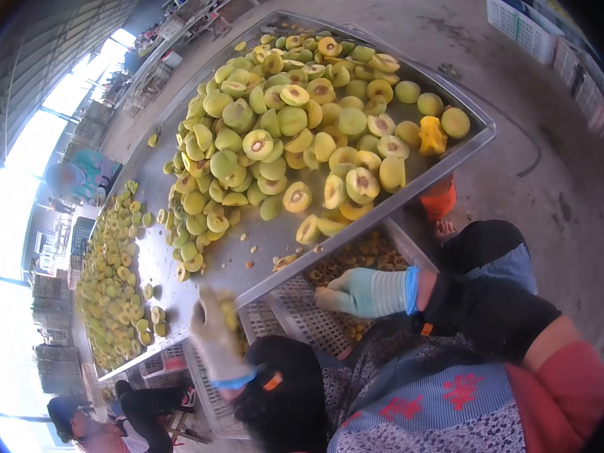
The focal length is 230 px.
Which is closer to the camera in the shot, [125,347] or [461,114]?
[461,114]

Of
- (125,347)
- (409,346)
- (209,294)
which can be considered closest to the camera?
(209,294)

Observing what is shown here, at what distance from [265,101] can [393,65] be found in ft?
0.978

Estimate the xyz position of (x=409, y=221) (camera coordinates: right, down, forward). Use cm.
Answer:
(35.5, -2.1, 71.0)

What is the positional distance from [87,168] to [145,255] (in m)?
1.206

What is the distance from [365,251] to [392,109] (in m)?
0.490

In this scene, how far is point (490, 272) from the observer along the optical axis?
0.228m

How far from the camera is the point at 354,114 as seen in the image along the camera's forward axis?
1.299 ft

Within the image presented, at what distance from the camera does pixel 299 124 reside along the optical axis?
41.3cm

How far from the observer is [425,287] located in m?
0.236

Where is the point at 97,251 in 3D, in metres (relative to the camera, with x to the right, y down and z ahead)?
(-1.281, 0.132, 1.032)

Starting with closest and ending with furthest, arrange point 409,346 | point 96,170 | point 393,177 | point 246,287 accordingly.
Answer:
point 393,177, point 409,346, point 246,287, point 96,170

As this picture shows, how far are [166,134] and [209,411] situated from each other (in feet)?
4.166

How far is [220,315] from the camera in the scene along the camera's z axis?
0.293m

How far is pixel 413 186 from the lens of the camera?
33.2 cm

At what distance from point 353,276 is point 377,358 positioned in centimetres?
26.6

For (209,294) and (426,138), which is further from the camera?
(426,138)

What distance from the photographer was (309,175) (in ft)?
1.690

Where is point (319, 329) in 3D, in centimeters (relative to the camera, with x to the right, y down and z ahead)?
(5.4, 31.1, 65.1)

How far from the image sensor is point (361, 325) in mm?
738

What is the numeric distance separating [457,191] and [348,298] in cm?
73.1

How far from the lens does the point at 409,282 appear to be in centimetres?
24.7

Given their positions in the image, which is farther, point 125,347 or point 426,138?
point 125,347
